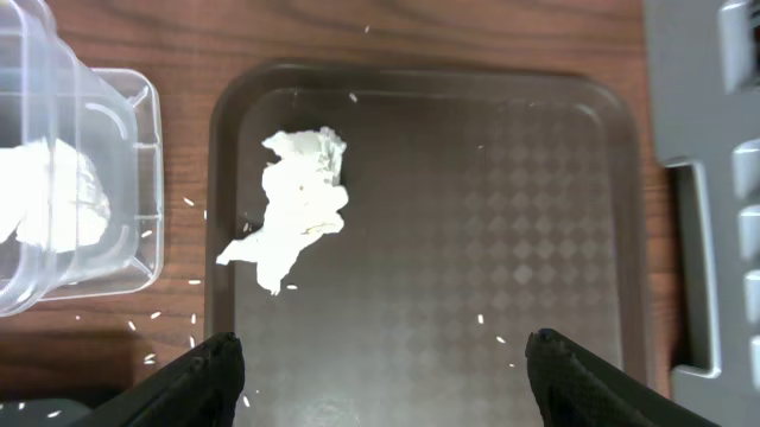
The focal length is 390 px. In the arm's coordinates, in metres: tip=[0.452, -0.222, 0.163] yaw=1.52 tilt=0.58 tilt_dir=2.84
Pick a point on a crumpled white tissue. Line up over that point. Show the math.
Crumpled white tissue: at (302, 203)
Going straight down, the gripper lands at: (340, 290)
Error right in the picture: about -0.026 m
Error up in the picture: about 0.054 m
Picture right, in the arm's axes = (cos(yaw), sin(yaw)) = (cos(1.52), sin(1.52)) = (0.051, 0.999)
Picture up, in the arm's axes = (-sin(yaw), cos(yaw)) = (-0.999, 0.051)
Move = error right * picture right + error up * picture up = -0.026 * (0.051, 0.999) + 0.054 * (-0.999, 0.051) = (-0.055, -0.023) m
New position = tip + move = (0.452, -0.222) + (-0.055, -0.023) = (0.397, -0.245) m
Length of the move = sqrt((-0.055)^2 + (-0.023)^2) = 0.060 m
Lined up before the move (within 0.02 m)? 0.060 >= 0.02, so no
